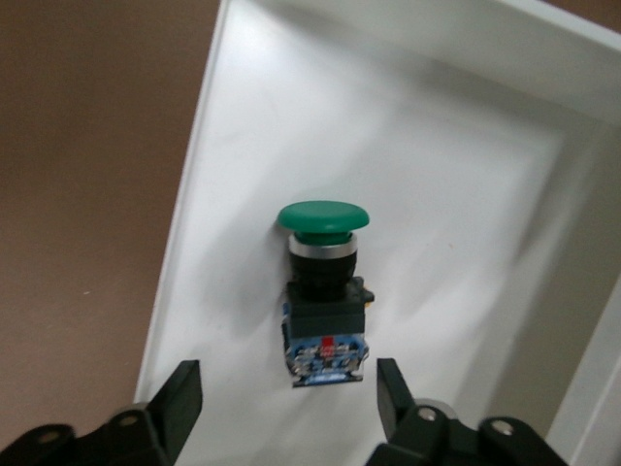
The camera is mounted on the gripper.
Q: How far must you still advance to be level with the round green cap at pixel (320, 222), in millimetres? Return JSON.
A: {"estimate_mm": 29}
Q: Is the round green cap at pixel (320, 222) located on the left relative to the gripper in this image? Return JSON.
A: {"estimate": false}
